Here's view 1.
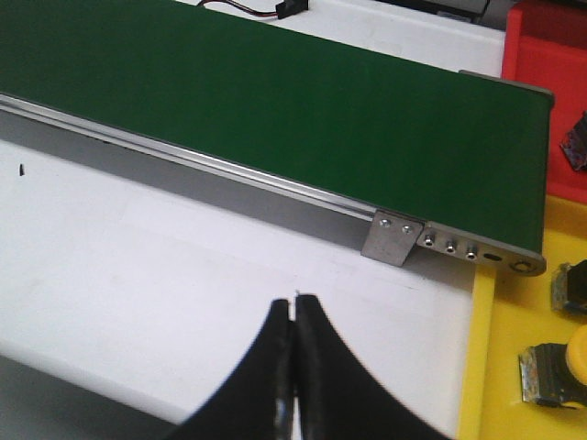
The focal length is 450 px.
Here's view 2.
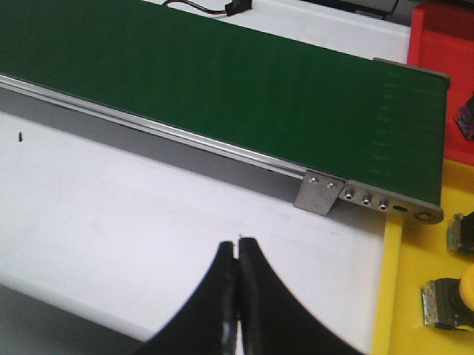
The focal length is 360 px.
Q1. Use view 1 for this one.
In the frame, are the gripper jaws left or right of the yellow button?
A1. left

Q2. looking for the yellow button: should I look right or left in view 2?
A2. right

